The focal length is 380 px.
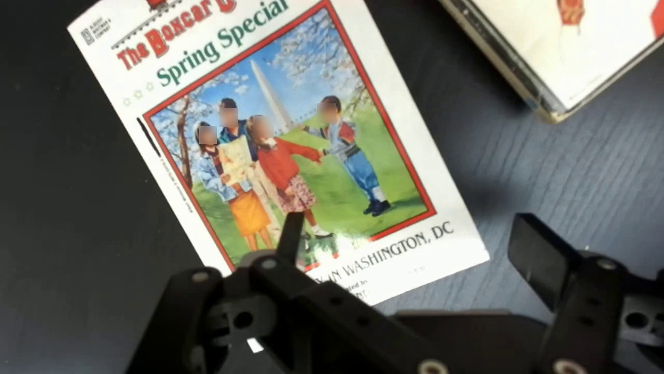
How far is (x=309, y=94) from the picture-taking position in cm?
18.8

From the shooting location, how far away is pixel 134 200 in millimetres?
213

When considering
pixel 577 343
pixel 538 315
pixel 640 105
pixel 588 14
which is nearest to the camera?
pixel 577 343

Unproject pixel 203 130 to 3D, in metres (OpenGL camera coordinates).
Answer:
(-0.068, 0.030, -0.199)

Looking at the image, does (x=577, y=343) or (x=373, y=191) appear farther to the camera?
(x=373, y=191)

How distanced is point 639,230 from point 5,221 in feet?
1.129

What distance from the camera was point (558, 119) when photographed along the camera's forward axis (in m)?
0.149

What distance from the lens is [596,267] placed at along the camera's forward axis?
0.371 ft

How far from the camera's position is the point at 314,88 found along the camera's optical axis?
0.612 ft

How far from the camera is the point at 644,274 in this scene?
0.183m

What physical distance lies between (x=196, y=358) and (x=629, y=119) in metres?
0.198

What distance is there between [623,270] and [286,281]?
0.325ft

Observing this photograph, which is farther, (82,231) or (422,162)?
(82,231)

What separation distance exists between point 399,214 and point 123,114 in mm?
155

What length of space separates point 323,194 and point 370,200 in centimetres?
2.5

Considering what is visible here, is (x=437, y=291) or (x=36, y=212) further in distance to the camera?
(x=36, y=212)

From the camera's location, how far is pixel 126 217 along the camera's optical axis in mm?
216

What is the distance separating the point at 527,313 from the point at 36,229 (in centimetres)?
28.0

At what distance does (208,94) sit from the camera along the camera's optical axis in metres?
0.195

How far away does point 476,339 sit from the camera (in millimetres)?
87

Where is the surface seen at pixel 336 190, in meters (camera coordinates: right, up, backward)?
(0.001, -0.002, -0.196)

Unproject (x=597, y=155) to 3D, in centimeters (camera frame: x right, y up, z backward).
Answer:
(12.2, 1.5, -17.7)

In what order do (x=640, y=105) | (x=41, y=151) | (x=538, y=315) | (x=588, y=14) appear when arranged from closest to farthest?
1. (x=588, y=14)
2. (x=640, y=105)
3. (x=538, y=315)
4. (x=41, y=151)
